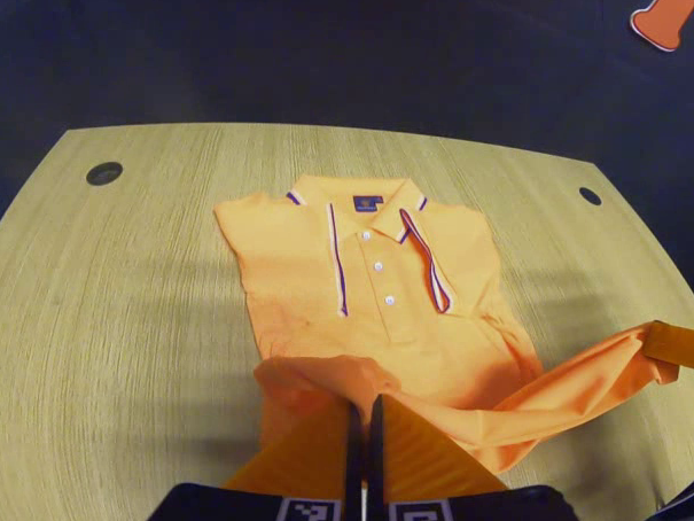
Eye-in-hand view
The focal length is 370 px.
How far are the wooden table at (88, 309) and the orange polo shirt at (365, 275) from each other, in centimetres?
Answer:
roughly 29.7 cm
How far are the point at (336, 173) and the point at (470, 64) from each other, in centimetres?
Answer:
roughly 29.0 cm
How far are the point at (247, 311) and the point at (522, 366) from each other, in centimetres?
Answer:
roughly 28.5 cm
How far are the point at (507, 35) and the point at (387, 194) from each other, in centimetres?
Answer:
roughly 34.2 cm
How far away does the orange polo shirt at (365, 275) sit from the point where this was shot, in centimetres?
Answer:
The depth is 39.1 cm.
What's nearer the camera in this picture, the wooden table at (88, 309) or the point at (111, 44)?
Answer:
Looks like the wooden table at (88, 309).
